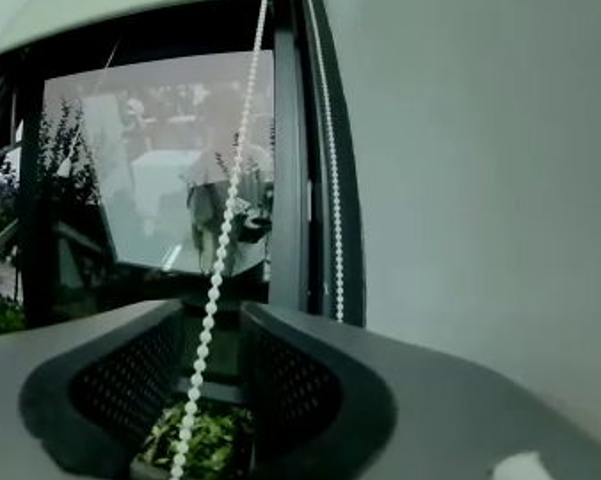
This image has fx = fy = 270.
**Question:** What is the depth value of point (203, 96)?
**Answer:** 45.8 cm

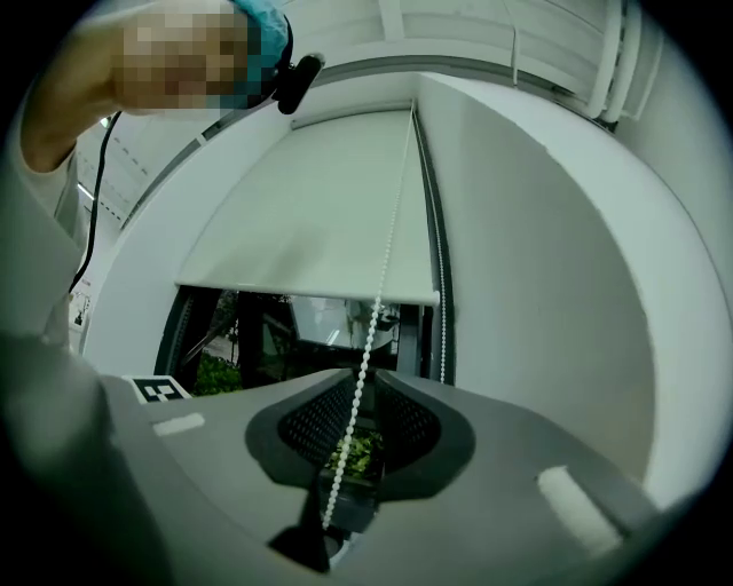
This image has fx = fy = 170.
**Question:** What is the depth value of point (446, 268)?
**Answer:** 27.6 cm

